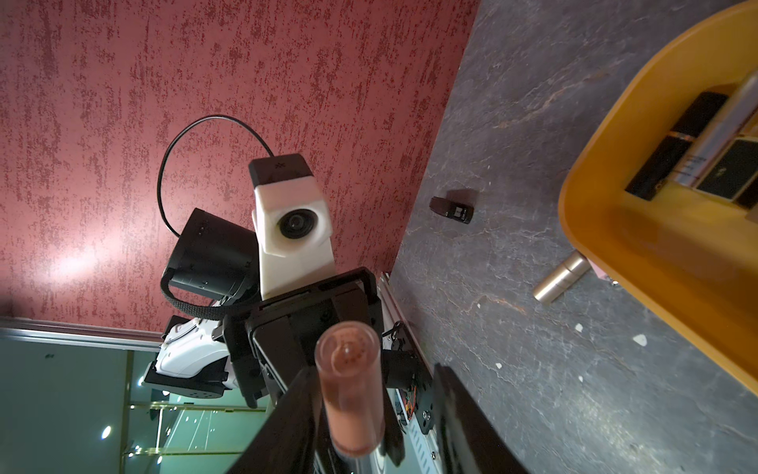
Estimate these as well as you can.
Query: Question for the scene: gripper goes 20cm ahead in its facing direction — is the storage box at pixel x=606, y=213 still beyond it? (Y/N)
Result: N
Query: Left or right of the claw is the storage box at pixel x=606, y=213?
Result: right
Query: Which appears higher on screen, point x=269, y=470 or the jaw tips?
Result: the jaw tips
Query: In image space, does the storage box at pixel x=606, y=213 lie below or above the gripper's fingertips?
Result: above
